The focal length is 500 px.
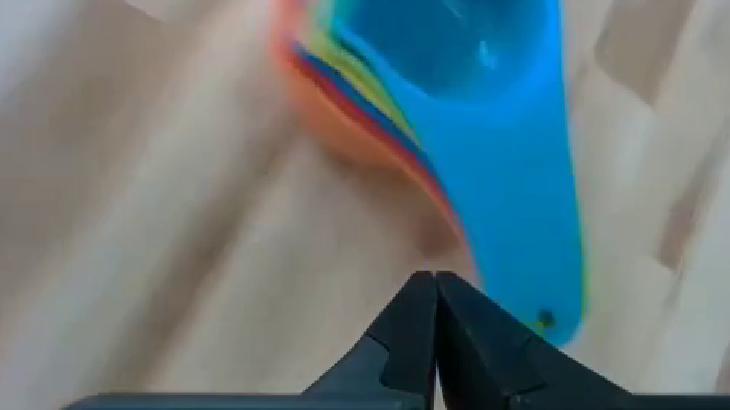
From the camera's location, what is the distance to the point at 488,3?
5.72 inches

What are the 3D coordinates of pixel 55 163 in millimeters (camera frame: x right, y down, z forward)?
(-100, -13, 165)

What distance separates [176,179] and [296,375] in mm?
80

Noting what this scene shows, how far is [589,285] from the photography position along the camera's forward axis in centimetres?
20.8

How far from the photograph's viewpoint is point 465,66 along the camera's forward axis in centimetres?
14.6

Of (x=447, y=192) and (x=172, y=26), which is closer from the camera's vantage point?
(x=447, y=192)

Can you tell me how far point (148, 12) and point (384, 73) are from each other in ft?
0.330

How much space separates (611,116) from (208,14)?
177 millimetres

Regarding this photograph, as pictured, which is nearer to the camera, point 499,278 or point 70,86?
point 499,278

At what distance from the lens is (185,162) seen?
174 mm

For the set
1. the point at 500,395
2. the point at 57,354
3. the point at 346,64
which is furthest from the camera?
the point at 57,354

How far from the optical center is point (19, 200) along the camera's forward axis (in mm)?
161

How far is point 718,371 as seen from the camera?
22.1 centimetres

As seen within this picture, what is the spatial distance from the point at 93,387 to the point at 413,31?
0.150m

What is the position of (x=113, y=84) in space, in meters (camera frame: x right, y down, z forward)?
(-0.085, -0.041, 0.171)

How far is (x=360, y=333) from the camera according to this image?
0.183 m

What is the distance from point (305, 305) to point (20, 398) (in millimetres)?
90

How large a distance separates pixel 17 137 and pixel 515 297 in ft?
0.532

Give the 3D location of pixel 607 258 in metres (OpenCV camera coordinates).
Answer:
(0.108, 0.024, 0.212)

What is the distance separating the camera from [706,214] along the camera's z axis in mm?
229

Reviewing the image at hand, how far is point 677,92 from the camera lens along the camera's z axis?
232 mm

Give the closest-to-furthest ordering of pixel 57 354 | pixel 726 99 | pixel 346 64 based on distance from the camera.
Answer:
pixel 346 64, pixel 57 354, pixel 726 99
